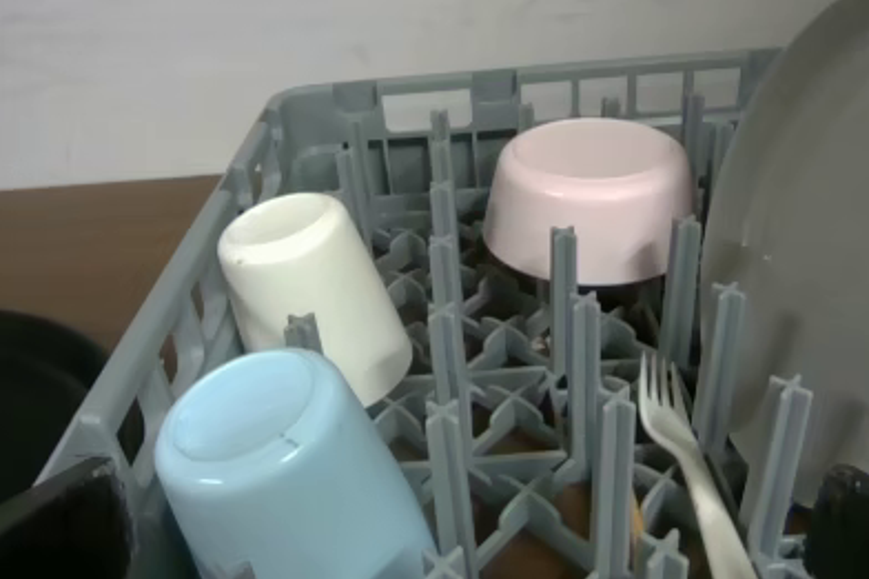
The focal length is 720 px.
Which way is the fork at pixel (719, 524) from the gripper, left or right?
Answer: right
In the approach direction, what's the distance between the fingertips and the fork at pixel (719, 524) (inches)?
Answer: 4.4 inches
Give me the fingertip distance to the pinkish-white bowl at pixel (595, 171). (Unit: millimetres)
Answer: 274 millimetres
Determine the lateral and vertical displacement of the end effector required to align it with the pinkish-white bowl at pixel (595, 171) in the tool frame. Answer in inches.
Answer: 2.4 inches right / 1.9 inches down
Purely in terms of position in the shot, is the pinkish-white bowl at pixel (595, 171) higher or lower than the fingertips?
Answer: higher
